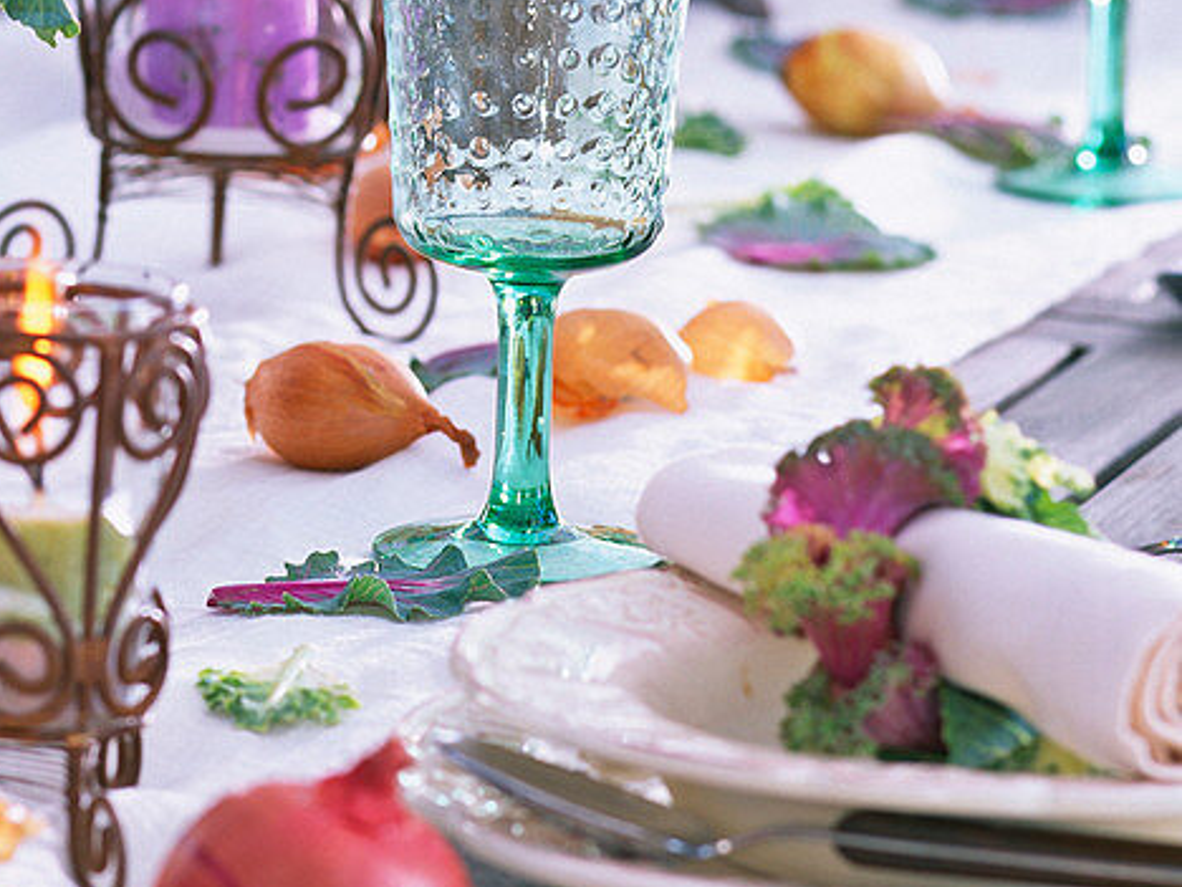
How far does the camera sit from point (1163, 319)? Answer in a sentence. It's roughly 4.7 ft from the lens.
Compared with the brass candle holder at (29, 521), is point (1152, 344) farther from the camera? Yep.
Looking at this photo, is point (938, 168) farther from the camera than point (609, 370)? Yep.
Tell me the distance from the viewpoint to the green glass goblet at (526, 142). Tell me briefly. Somewhere near 3.9 ft.
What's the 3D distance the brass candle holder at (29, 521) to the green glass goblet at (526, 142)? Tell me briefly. Roughly 0.7 ft.
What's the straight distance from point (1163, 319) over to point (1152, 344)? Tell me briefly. Around 0.1 ft, point to point.
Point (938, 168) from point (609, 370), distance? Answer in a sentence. I get 1.0 ft.
